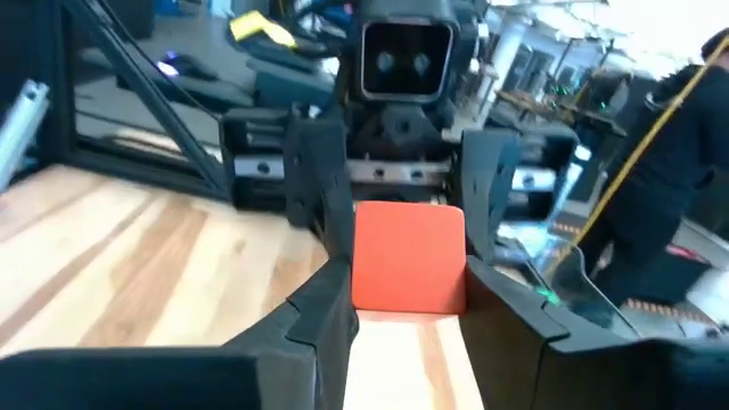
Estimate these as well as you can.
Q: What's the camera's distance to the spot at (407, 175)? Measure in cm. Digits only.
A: 20
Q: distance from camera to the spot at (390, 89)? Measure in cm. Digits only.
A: 19
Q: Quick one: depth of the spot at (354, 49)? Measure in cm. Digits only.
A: 18
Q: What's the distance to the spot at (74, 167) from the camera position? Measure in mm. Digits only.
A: 506
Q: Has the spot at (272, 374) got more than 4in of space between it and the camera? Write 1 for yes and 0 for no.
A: 0
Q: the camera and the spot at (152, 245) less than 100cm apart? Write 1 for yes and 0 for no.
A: 1
